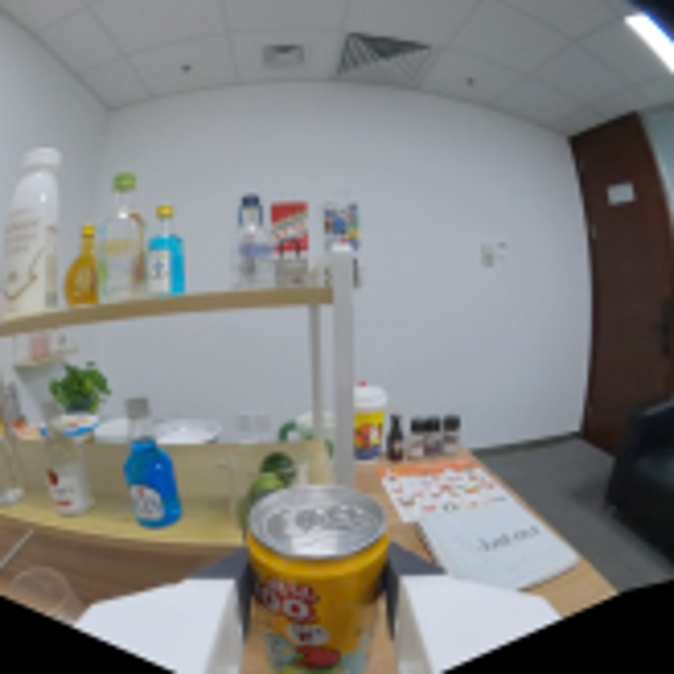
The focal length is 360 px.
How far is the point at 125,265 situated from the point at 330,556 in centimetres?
20.8

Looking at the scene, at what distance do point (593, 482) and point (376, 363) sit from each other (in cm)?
167.1

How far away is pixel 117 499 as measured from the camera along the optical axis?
0.825 ft

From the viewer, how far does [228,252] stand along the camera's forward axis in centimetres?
193.9

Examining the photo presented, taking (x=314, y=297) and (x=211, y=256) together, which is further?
(x=211, y=256)

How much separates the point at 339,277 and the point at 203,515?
0.208 m

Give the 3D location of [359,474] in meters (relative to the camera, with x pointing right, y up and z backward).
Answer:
(0.045, -0.257, -0.639)

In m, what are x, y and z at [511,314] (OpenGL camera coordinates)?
(1.179, 0.174, -2.223)

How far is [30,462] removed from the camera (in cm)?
29.3

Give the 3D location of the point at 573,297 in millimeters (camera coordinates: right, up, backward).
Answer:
(1815, 344, -2305)

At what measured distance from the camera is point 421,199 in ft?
6.798

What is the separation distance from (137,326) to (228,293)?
2.021 m

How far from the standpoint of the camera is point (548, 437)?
2376 millimetres

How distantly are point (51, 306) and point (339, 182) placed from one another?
2.005 meters

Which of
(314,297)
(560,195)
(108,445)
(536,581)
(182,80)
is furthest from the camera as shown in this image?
(560,195)

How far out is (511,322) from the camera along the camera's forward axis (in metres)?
2.227

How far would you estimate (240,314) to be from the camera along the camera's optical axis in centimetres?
197.6

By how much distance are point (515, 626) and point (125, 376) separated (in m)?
2.264

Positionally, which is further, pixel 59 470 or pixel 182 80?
pixel 182 80

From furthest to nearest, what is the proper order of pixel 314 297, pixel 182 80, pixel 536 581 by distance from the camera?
1. pixel 182 80
2. pixel 536 581
3. pixel 314 297

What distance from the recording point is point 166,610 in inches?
2.53

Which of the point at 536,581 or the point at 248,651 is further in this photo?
the point at 536,581

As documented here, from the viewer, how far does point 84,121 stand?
144.2cm
